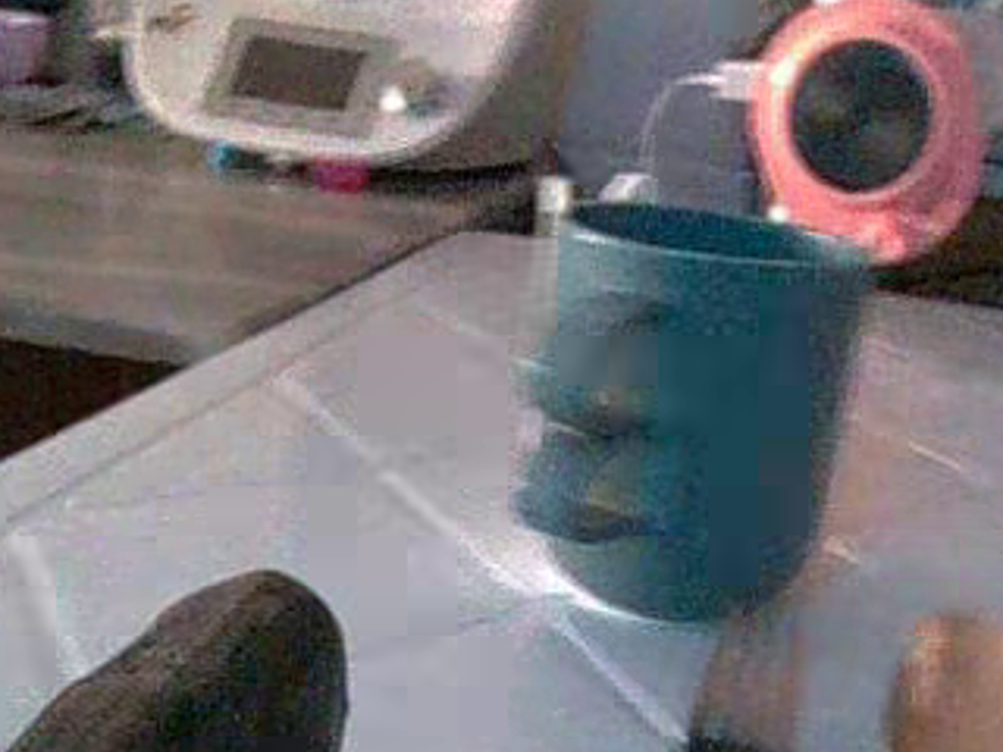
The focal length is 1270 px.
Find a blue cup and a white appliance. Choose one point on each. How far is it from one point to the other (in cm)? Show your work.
Blue cup: pixel (697, 352), depth ≈ 26.8 cm
White appliance: pixel (430, 67), depth ≈ 83.1 cm
Difference in the image plane ≈ 32.3 cm
Depth difference = 83.1 − 26.8 = 56.3 cm
Straight-line distance = √(difference in the image plane² + depth difference²) = √(32.3² + 56.3²) = 64.9 cm
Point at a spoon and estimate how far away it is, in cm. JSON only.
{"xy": [976, 725], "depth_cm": 23.8}
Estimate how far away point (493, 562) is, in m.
0.318
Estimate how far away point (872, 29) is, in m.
0.683
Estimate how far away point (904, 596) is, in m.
0.322
